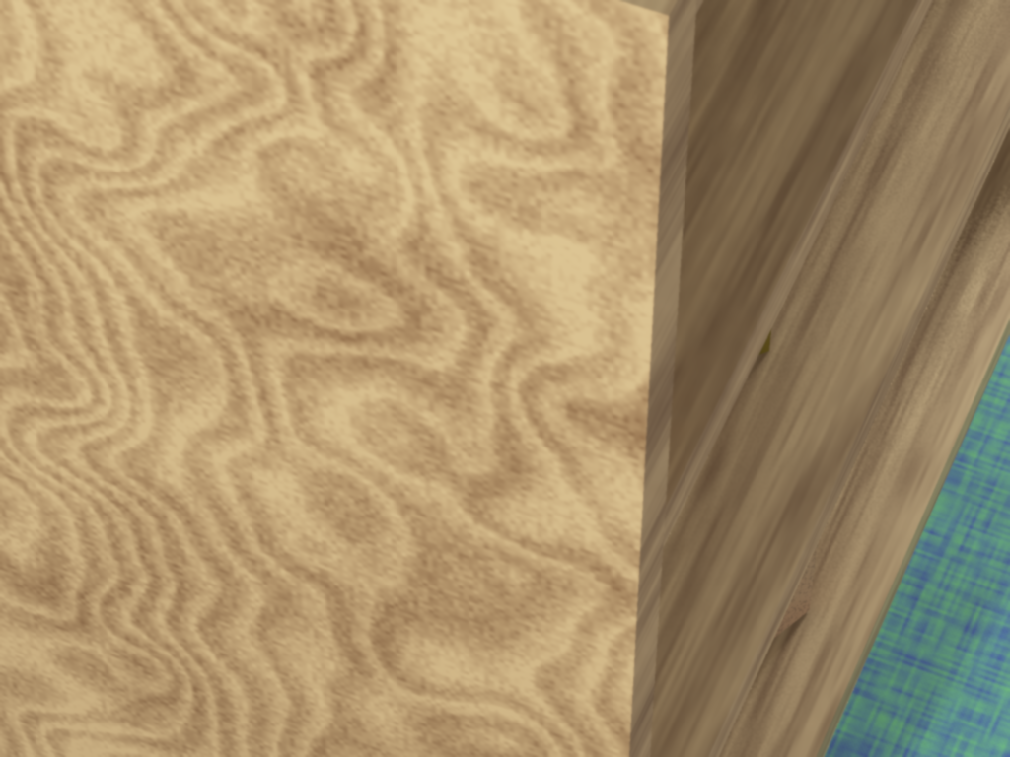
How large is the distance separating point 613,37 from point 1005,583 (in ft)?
1.916

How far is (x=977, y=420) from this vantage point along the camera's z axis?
1.245m

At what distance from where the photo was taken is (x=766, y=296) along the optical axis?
82.1 cm

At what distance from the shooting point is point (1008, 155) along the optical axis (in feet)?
4.269

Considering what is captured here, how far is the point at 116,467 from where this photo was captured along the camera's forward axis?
0.831 metres

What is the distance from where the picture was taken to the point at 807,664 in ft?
3.815

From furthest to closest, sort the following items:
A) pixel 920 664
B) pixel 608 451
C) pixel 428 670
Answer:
pixel 920 664
pixel 428 670
pixel 608 451

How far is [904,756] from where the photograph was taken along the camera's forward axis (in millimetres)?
1159

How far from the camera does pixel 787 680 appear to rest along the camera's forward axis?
115.9 cm

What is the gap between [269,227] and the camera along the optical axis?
2.420 feet

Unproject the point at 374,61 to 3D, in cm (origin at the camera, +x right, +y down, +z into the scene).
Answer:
(-2.5, -6.0, 68.5)

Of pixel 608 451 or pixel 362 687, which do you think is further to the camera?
pixel 362 687

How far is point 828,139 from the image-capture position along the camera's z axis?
851 millimetres

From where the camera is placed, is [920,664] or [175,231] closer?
[175,231]

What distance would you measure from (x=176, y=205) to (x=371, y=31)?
0.085 m

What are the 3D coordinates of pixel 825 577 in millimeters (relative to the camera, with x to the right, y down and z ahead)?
(106, 66, 1185)

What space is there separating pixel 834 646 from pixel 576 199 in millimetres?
501

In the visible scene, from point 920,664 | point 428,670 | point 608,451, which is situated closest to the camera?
point 608,451

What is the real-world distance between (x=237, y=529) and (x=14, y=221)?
99 mm

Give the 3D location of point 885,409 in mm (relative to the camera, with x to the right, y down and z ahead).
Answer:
(130, 11, 1228)

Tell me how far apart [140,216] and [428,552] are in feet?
0.351

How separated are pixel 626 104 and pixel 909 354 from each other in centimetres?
59.2
